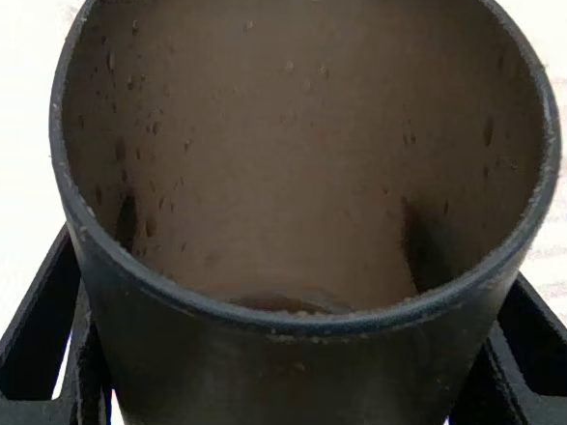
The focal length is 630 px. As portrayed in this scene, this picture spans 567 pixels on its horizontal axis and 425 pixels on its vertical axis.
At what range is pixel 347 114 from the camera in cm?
13.6

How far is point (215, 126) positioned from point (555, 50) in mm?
294

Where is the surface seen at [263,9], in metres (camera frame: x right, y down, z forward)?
(-0.004, -0.039, 0.125)

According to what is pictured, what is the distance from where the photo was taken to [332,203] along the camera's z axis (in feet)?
0.493

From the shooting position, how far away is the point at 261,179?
0.149 m

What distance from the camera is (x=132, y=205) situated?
0.127m

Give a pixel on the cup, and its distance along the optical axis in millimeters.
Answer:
(301, 219), 156 millimeters

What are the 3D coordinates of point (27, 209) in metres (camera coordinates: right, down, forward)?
(-0.102, -0.001, 0.243)

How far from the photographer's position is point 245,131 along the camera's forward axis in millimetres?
140

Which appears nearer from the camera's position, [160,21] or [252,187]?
[160,21]

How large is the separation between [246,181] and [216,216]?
1.1 cm

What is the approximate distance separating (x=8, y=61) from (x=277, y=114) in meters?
0.282

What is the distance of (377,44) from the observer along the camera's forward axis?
125 millimetres

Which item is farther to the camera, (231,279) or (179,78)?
(231,279)

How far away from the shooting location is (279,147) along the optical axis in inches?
5.67

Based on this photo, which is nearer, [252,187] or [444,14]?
[444,14]

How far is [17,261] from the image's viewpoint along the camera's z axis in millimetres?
217

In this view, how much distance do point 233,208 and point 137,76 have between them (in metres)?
0.046
